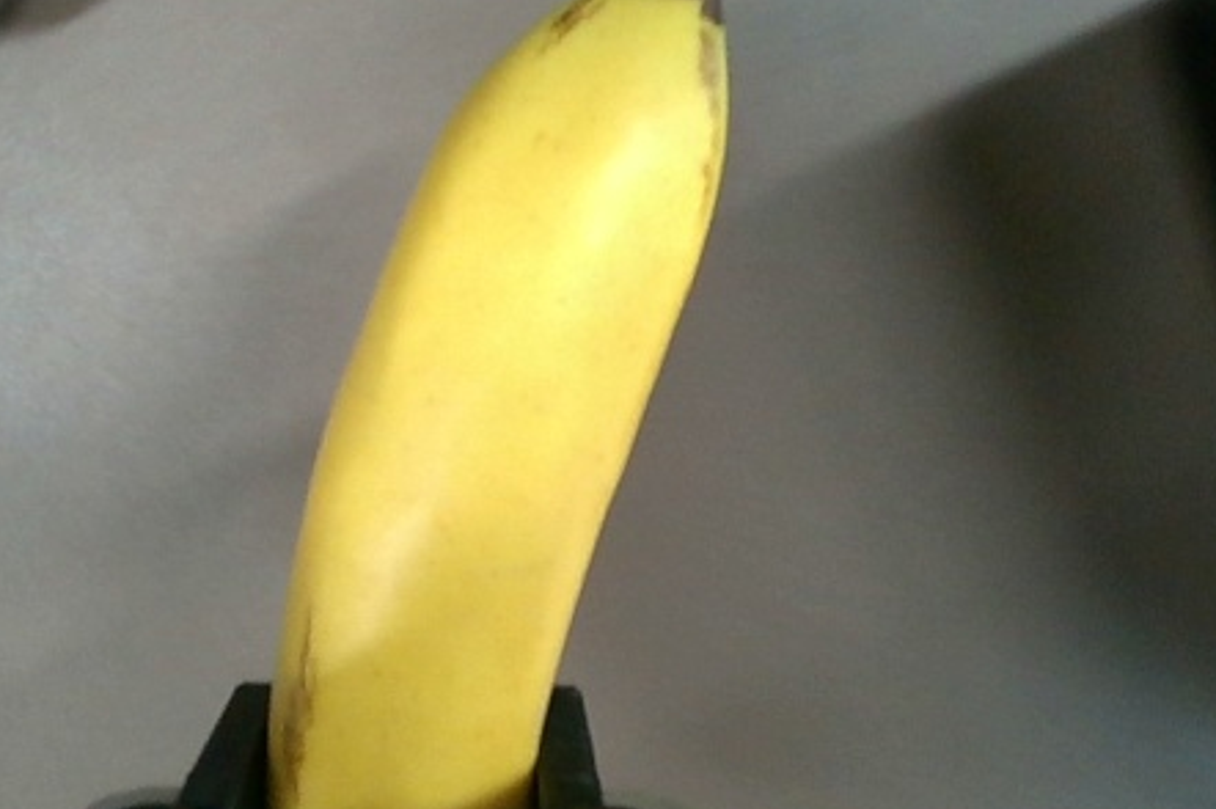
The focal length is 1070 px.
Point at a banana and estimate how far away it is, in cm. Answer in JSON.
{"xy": [546, 257], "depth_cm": 11.5}
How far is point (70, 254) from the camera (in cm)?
22.5
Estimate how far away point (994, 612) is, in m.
0.25
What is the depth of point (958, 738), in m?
0.26
